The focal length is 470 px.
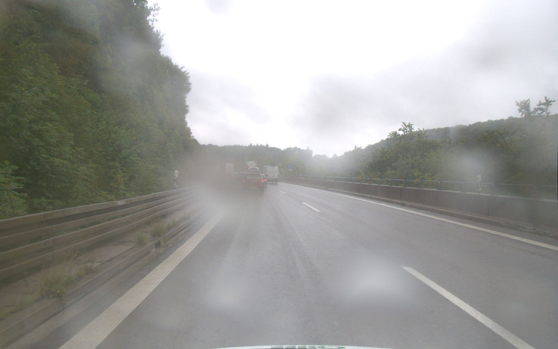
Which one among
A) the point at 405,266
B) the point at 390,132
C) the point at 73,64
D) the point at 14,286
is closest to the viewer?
the point at 14,286

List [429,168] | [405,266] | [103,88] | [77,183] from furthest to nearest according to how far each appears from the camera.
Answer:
[429,168]
[103,88]
[77,183]
[405,266]

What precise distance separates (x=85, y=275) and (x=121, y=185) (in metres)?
6.65

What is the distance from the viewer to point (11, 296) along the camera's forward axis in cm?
523

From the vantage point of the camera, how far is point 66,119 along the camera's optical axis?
11095mm

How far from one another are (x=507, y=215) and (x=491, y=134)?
2319cm

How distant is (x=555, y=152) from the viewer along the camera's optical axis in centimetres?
3244

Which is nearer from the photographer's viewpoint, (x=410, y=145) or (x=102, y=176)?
(x=102, y=176)

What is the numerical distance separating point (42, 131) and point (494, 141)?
3513cm

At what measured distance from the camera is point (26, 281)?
5575 millimetres

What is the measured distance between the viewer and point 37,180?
28.4 feet

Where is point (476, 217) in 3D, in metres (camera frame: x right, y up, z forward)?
(6.69, -1.52, 16.31)

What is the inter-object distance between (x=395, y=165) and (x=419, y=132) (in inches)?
287

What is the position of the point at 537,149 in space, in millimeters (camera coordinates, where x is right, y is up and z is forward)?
(17347, 1478, 32092)

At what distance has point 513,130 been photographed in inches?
1378

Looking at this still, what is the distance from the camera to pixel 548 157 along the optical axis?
105 ft

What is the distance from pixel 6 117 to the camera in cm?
779

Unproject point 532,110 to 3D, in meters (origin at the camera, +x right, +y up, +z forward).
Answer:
(17.69, 4.14, 33.34)

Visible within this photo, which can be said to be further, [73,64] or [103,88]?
[103,88]

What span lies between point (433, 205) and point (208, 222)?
11.9 meters

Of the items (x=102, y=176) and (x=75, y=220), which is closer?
(x=75, y=220)

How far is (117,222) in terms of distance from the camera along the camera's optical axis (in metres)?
9.52

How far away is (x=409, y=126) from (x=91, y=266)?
49354 millimetres
